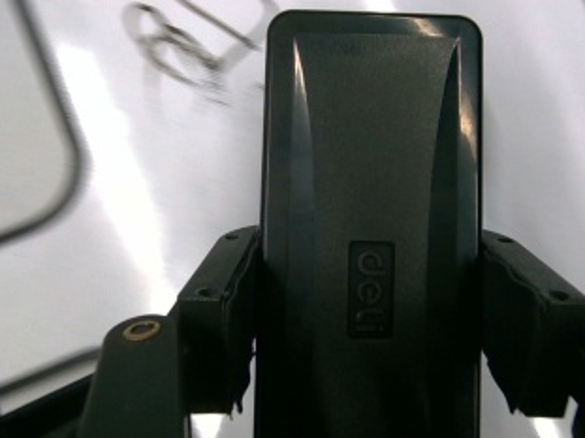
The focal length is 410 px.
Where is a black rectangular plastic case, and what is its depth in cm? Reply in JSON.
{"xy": [369, 318], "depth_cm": 7.8}
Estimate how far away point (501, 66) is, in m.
0.123
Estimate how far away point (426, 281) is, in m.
0.078
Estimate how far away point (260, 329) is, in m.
0.079
